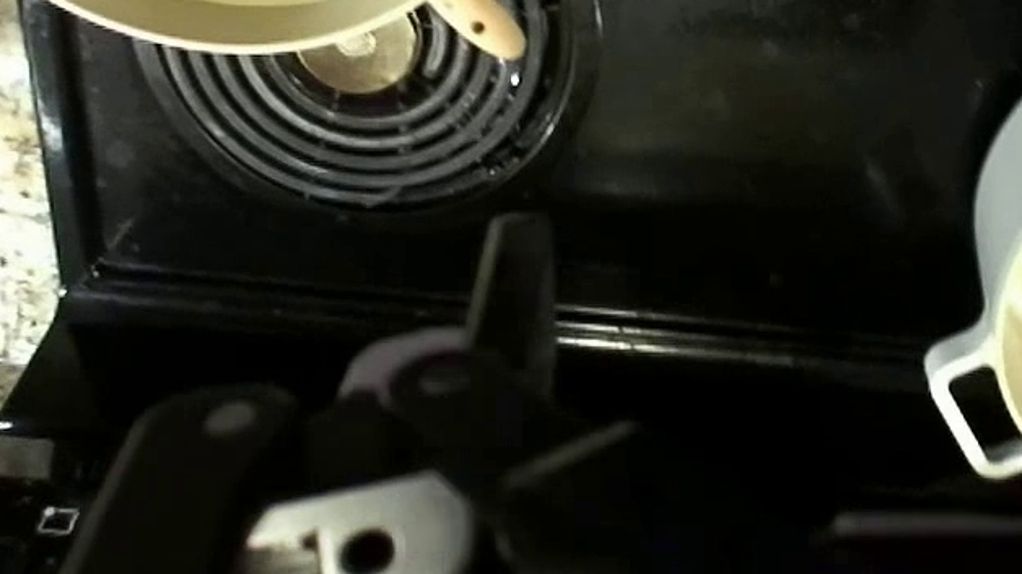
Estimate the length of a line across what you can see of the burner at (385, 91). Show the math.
True size ≈ 21.8 cm
Opposite edges: (211, 160), (594, 9)
Size in pixels = √((594 − 211)² + (160 − 9)²) = 412 px
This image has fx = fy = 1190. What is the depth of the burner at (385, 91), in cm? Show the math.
Depth = focal length × true size ÷ size in pixels = 1190 × 21.8 ÷ 412 = 63.0 cm
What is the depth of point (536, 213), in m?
0.652
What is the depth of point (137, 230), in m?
0.652
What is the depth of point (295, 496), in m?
0.107
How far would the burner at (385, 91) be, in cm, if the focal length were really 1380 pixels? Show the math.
Depth = focal length × true size ÷ size in pixels = 1380 × 21.8 ÷ 412 = 73.0 cm
